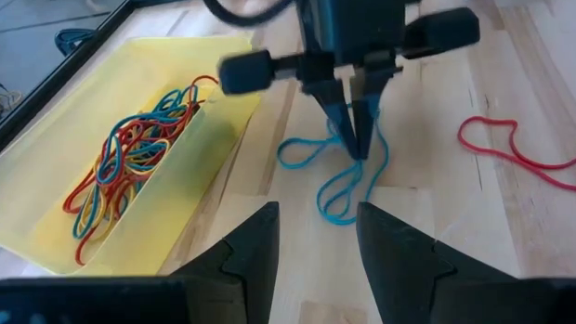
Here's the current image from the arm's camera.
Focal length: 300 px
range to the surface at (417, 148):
25.3 centimetres
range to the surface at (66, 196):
32.6 centimetres
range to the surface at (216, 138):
27.9 centimetres
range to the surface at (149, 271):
23.3 centimetres
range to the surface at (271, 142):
29.9 centimetres
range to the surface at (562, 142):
22.4 centimetres
